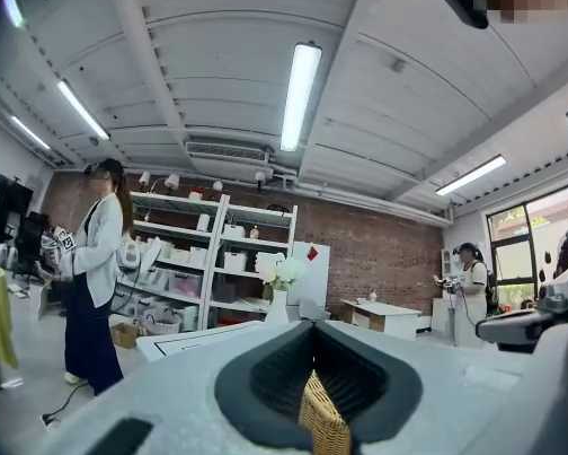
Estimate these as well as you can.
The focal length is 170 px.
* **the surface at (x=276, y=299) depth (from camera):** 0.65 metres
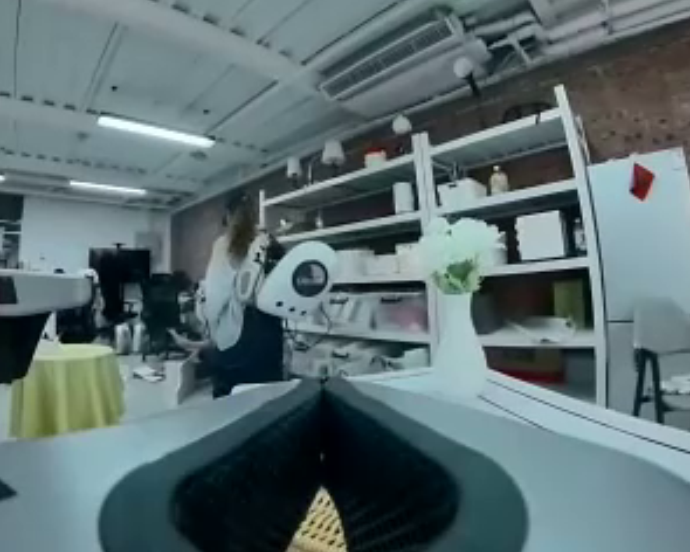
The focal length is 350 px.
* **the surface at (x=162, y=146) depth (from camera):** 4.11 metres
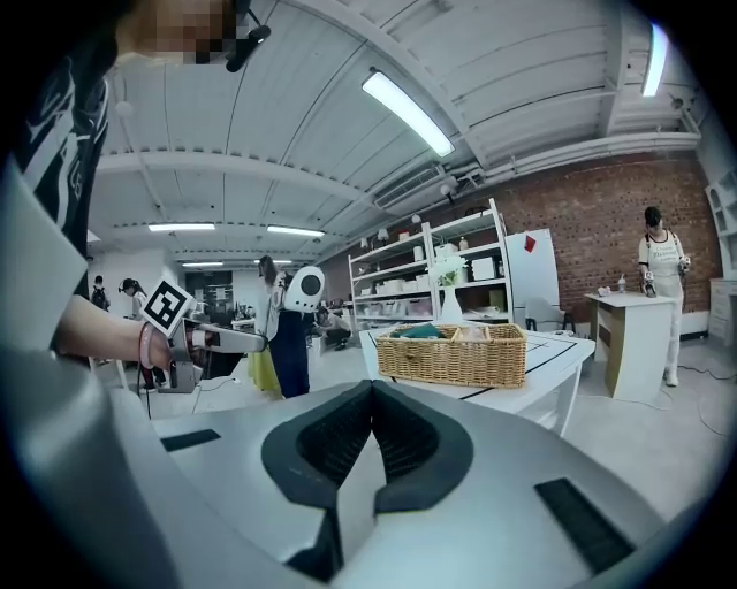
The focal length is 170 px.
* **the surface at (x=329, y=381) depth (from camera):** 2.20 metres
